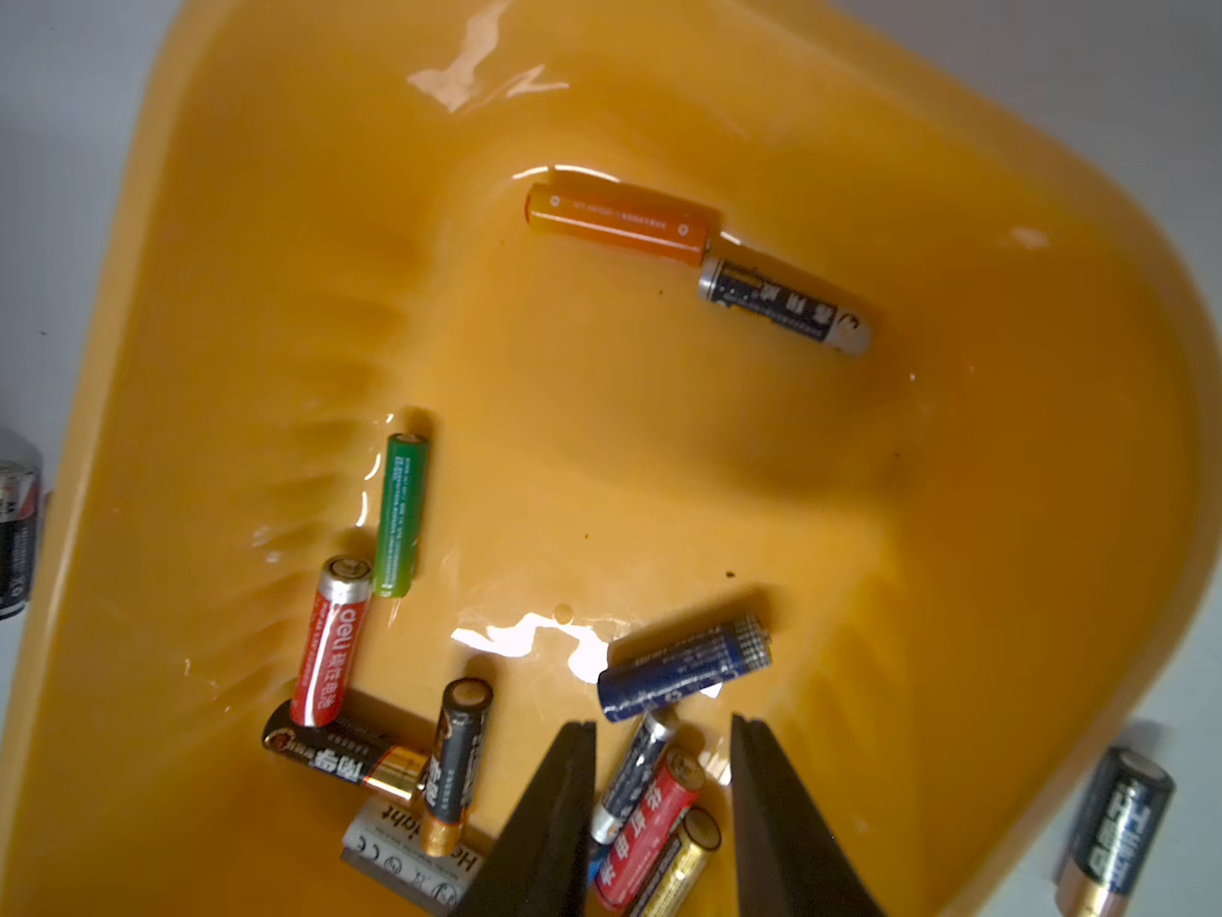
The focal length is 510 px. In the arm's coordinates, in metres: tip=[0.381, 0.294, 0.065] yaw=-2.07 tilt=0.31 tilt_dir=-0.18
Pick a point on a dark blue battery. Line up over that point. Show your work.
Dark blue battery: at (719, 654)
Going straight down, the gripper lands at: (675, 616)
Gap right in the picture ~ 0.013 m
Gap up in the picture ~ -0.004 m
Picture right, in the arm's axes = (cos(yaw), sin(yaw)) = (cos(-2.07), sin(-2.07)) = (-0.479, -0.878)
Picture up, in the arm's axes = (-sin(yaw), cos(yaw)) = (0.878, -0.479)
Move = gap right * picture right + gap up * picture up = 0.013 * (-0.479, -0.878) + (-0.004) * (0.878, -0.479) = (-0.010, -0.009) m
New position = tip + move = (0.381, 0.294) + (-0.010, -0.009) = (0.371, 0.285) m
Distance to move = sqrt((-0.010)**2 + (-0.009)**2) = 0.013 m
Lined up before the move (within 0.02 m)? 0.013 < 0.02, so yes
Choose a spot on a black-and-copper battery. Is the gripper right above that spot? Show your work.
Black-and-copper battery: at (1132, 788)
Going straight down, the gripper lands at: (675, 616)
Gap right in the picture ~ 0.121 m
Gap up in the picture ~ -0.036 m
Picture right, in the arm's axes = (cos(yaw), sin(yaw)) = (cos(-2.07), sin(-2.07)) = (-0.479, -0.878)
Picture up, in the arm's axes = (-sin(yaw), cos(yaw)) = (0.878, -0.479)
Move = gap right * picture right + gap up * picture up = 0.121 * (-0.479, -0.878) + (-0.036) * (0.878, -0.479) = (-0.090, -0.089) m
New position = tip + move = (0.381, 0.294) + (-0.090, -0.089) = (0.291, 0.205) m
Distance to move = sqrt((-0.090)**2 + (-0.089)**2) = 0.127 m
Lined up (within 0.02 m)? 0.127 >= 0.02, so no
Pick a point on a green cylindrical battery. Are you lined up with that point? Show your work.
Green cylindrical battery: at (404, 485)
Going straight down, the gripper lands at: (675, 616)
Gap right in the picture ~ -0.072 m
Gap up in the picture ~ 0.035 m
Picture right, in the arm's axes = (cos(yaw), sin(yaw)) = (cos(-2.07), sin(-2.07)) = (-0.479, -0.878)
Picture up, in the arm's axes = (-sin(yaw), cos(yaw)) = (0.878, -0.479)
Move = gap right * picture right + gap up * picture up = -0.072 * (-0.479, -0.878) + 0.035 * (0.878, -0.479) = (0.065, 0.046) m
New position = tip + move = (0.381, 0.294) + (0.065, 0.046) = (0.446, 0.340) m
Distance to move = sqrt(0.065**2 + 0.046**2) = 0.080 m
Lined up (within 0.02 m)? 0.080 >= 0.02, so no
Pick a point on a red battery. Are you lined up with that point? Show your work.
Red battery: at (343, 597)
Going straight down, the gripper lands at: (675, 616)
Gap right in the picture ~ -0.091 m
Gap up in the picture ~ 0.005 m
Picture right, in the arm's axes = (cos(yaw), sin(yaw)) = (cos(-2.07), sin(-2.07)) = (-0.479, -0.878)
Picture up, in the arm's axes = (-sin(yaw), cos(yaw)) = (0.878, -0.479)
Move = gap right * picture right + gap up * picture up = -0.091 * (-0.479, -0.878) + 0.005 * (0.878, -0.479) = (0.048, 0.078) m
New position = tip + move = (0.381, 0.294) + (0.048, 0.078) = (0.429, 0.372) m
Distance to move = sqrt(0.048**2 + 0.078**2) = 0.092 m
Lined up (within 0.02 m)? 0.092 >= 0.02, so no
